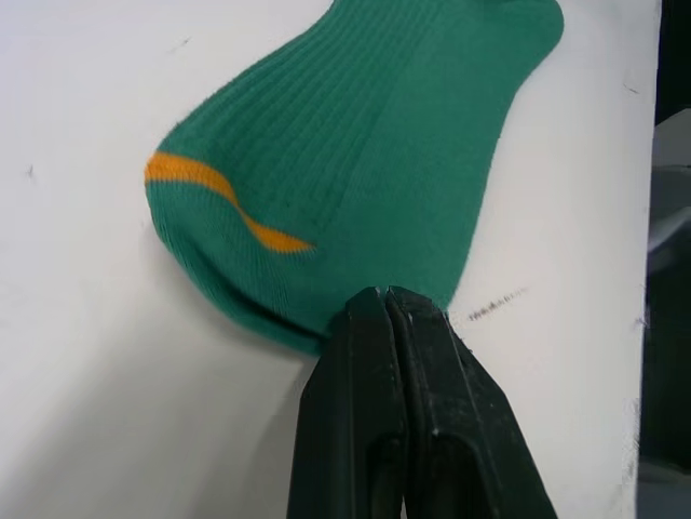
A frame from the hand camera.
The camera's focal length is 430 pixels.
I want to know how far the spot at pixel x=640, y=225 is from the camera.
150 mm.
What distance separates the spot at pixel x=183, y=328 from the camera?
99 mm.
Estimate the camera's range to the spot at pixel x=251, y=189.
100 mm.
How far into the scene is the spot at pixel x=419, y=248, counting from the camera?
114 mm.
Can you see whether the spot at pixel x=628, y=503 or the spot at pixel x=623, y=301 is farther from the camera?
The spot at pixel x=623, y=301.
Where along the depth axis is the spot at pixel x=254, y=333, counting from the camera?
92 mm.
